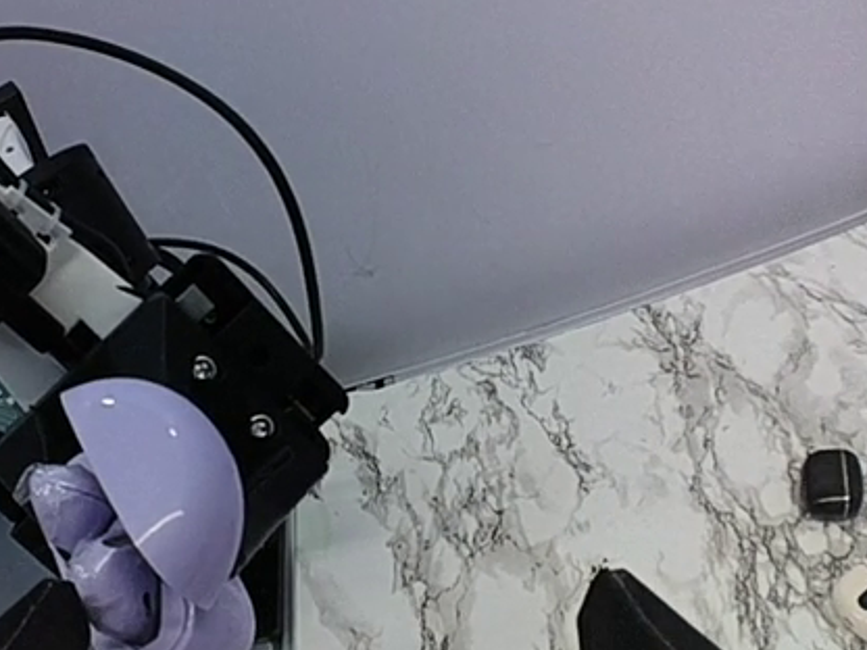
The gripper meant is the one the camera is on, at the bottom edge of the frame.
Lateral shift needed to align the end effector with the lilac charging case located at column 165, row 469? left by 2.4 cm
What distance separates the lilac charging case located at column 165, row 469 from the camera? 9.7 cm
In the tool frame, what's the up-or-down component of the offset to the lilac charging case located at column 165, row 469 from the tool axis? up by 1.8 cm
